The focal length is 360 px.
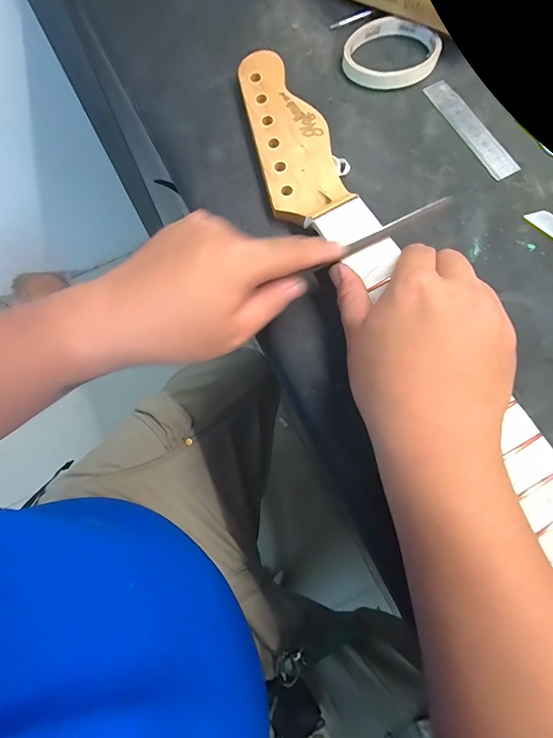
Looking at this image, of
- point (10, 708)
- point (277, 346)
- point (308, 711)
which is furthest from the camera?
point (308, 711)

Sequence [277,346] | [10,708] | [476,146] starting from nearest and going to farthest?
[10,708]
[277,346]
[476,146]

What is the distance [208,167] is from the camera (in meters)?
0.33

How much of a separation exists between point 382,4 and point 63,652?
573mm

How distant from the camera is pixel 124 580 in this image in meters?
0.27

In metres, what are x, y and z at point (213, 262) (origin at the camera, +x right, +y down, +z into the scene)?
(-0.037, -0.062, 0.209)

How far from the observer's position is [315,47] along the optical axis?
0.37 m

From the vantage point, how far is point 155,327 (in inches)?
8.28

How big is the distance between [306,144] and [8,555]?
37.5 cm

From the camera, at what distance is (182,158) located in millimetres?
331

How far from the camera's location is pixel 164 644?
0.24 metres

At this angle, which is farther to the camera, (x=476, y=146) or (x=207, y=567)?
(x=207, y=567)

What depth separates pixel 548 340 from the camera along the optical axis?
0.28m

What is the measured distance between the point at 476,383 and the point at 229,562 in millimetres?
363

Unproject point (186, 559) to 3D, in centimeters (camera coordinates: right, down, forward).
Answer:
(-9.7, 20.4, 38.5)

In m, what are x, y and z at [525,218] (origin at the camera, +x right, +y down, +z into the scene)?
(0.215, -0.131, 0.310)

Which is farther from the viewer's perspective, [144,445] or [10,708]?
[144,445]

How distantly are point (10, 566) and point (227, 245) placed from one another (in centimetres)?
22.6

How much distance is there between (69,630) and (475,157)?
0.47m

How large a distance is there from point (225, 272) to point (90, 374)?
0.11 m

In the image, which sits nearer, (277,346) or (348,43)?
(277,346)

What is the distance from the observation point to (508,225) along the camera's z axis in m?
0.31

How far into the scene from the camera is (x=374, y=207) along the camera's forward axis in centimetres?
32.1
